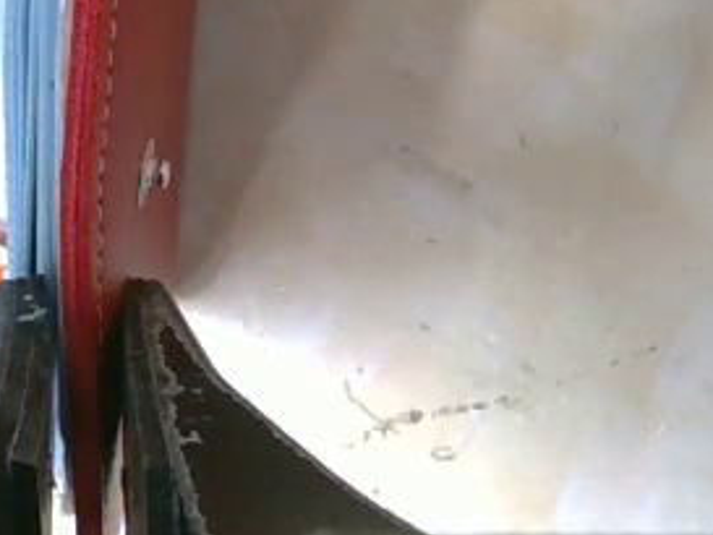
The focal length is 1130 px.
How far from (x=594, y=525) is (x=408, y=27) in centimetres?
8.1

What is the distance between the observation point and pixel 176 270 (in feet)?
0.665

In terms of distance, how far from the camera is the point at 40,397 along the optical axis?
0.323ft

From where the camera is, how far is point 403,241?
18.3cm

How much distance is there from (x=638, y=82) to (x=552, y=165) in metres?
0.017

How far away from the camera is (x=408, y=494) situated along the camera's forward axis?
0.657ft

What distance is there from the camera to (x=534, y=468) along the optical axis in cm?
18.7

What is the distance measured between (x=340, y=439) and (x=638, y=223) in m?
0.066

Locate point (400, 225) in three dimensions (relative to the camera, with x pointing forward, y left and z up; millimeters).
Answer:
(183, -6, 7)

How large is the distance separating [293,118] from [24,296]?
69 mm

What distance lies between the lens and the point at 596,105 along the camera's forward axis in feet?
0.534

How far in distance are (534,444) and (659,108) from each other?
0.185ft

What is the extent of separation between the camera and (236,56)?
18.4 cm

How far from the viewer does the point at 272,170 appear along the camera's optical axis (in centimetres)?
19.0

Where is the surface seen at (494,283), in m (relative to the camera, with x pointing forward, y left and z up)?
(0.179, -0.020, -0.002)

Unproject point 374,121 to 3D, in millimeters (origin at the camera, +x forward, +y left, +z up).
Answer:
(178, -2, 23)

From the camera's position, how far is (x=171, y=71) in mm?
175

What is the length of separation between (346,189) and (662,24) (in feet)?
0.177
